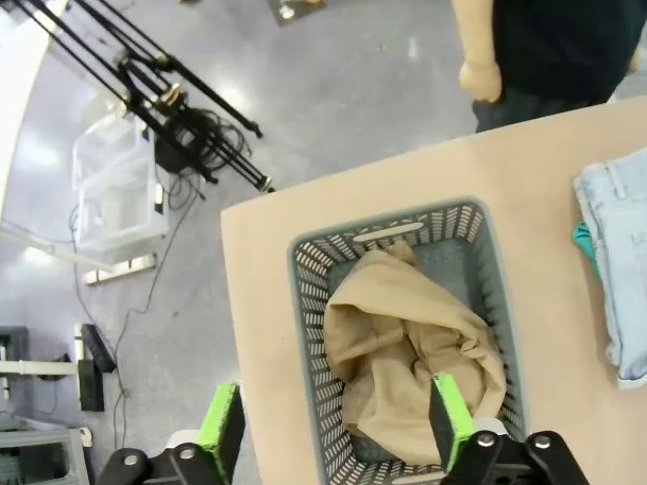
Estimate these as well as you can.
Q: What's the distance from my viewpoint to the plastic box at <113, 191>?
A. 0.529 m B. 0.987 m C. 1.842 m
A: C
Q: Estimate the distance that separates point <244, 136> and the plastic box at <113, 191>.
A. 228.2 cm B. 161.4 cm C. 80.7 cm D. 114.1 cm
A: C
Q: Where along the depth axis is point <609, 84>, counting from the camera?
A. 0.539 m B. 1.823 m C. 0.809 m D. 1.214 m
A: A
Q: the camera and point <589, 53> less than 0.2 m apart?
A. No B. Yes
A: A
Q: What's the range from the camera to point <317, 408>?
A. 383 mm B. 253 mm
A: A
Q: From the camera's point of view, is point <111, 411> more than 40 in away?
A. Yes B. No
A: A
